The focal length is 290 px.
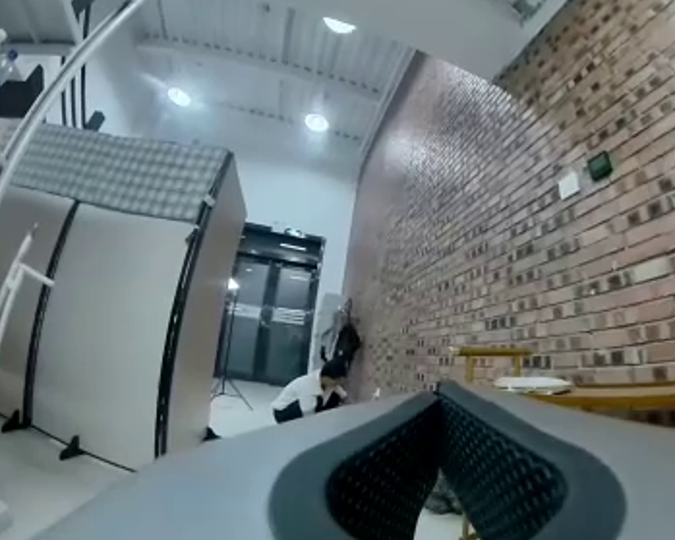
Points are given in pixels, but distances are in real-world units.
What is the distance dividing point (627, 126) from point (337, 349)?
11.591 feet

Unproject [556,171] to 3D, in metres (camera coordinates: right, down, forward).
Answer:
(0.873, -0.409, 0.926)

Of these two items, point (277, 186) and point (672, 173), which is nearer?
point (672, 173)

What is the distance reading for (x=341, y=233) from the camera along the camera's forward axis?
21.457 feet

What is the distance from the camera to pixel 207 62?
5381mm

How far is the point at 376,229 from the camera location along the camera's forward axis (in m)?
4.06

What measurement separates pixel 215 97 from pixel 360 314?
238.83 inches

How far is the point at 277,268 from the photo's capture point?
251.98 inches

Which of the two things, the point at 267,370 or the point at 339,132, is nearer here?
the point at 267,370

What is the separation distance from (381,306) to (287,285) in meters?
3.54

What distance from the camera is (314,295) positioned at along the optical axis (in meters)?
6.40

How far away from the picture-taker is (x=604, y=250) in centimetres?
67.8

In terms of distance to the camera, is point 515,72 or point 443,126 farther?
point 443,126

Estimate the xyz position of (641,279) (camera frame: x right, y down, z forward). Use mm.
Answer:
(843, 48, 540)

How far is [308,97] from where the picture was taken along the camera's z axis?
5.95 meters

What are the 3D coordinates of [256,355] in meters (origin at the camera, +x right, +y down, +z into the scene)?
(-1.646, 1.675, 5.989)

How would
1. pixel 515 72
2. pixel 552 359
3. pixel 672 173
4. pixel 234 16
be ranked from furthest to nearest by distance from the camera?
pixel 234 16
pixel 515 72
pixel 552 359
pixel 672 173

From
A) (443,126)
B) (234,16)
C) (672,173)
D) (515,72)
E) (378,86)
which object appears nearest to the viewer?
(672,173)

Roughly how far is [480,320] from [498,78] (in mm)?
1545

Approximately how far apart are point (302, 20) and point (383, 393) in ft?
18.80

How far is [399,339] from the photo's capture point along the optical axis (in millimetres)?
2500

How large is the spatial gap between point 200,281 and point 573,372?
1857 millimetres

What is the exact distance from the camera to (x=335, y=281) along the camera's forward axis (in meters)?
6.31
